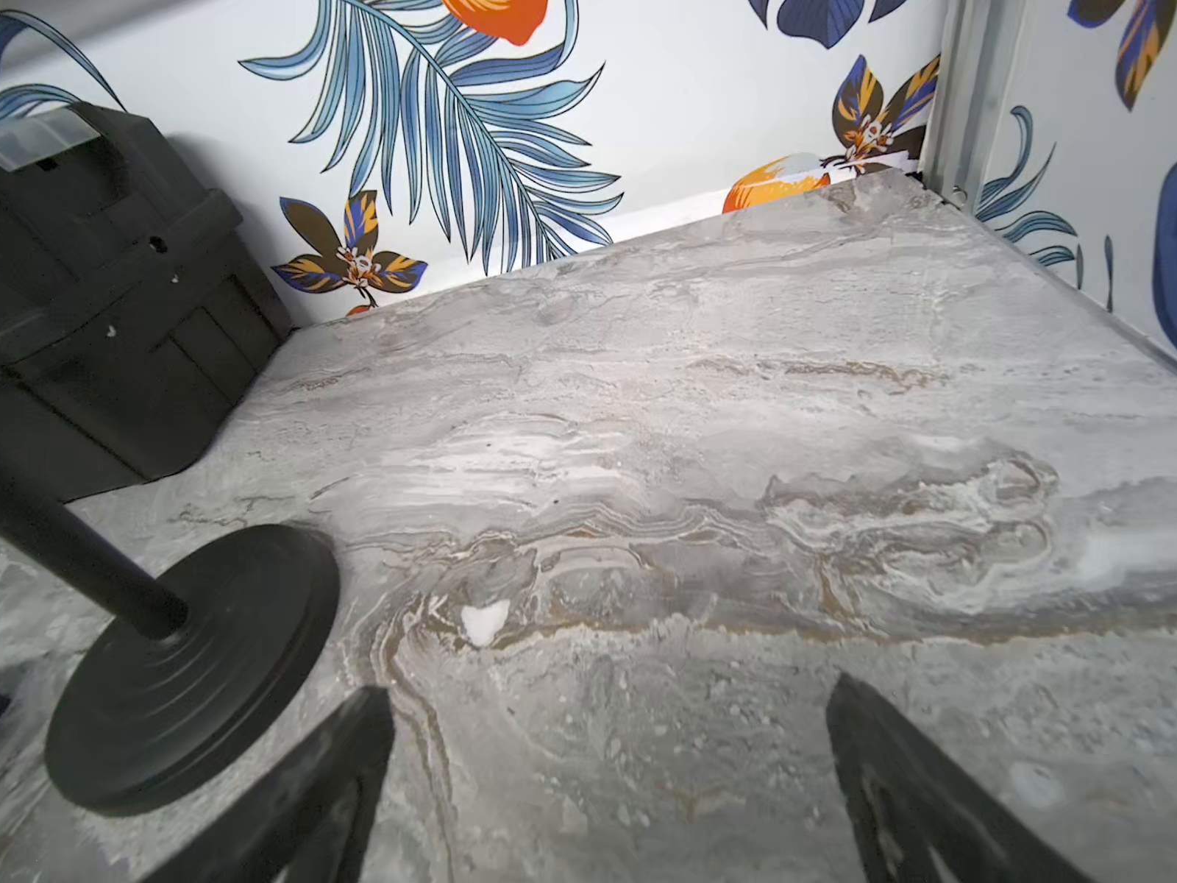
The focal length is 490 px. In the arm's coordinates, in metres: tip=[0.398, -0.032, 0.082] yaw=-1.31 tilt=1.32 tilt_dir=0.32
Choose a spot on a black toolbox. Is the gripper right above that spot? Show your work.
Black toolbox: at (111, 320)
Going straight down, the gripper lands at: (678, 823)
Error right in the picture ≈ -0.308 m
Error up in the picture ≈ 0.222 m
Picture right, in the arm's axes = (cos(yaw), sin(yaw)) = (cos(-1.31), sin(-1.31)) = (0.258, -0.966)
Picture up, in the arm's axes = (-sin(yaw), cos(yaw)) = (0.966, 0.258)
Move = error right × picture right + error up × picture up = -0.308 × (0.258, -0.966) + 0.222 × (0.966, 0.258) = (0.135, 0.355) m
Target = tip + move = (0.398, -0.032) + (0.135, 0.355) = (0.533, 0.323) m
Distance to move = √(0.135² + 0.355²) = 0.380 m
Lined up (within 0.02 m)? 0.380 ≥ 0.02, so no
